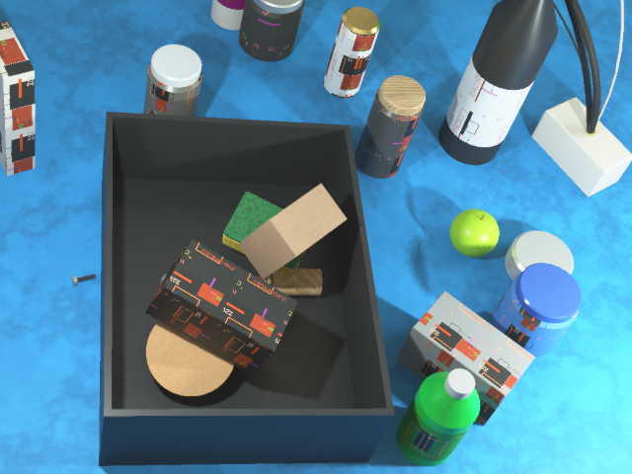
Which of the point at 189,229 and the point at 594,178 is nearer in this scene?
the point at 189,229

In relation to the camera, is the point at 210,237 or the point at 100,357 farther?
the point at 210,237

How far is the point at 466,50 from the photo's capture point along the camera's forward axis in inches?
66.58

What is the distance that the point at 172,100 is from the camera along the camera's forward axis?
137.5 centimetres

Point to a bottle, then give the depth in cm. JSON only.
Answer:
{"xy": [438, 417], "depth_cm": 118.8}

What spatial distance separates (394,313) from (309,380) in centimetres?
15.3

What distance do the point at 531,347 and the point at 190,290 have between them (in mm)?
448

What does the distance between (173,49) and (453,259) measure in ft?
1.475

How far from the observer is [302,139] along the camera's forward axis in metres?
1.391

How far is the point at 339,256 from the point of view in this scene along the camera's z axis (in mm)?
1390

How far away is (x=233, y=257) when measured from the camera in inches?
54.35

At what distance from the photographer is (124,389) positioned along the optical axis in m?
1.246

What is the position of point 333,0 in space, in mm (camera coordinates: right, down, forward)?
(26, -362, 1697)

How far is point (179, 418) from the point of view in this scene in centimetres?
111.7

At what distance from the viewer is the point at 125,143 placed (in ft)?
4.472

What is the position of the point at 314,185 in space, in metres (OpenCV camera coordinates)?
(-0.002, -0.069, 1.471)

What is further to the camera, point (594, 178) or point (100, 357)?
point (594, 178)

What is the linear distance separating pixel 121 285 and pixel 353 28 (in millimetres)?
463
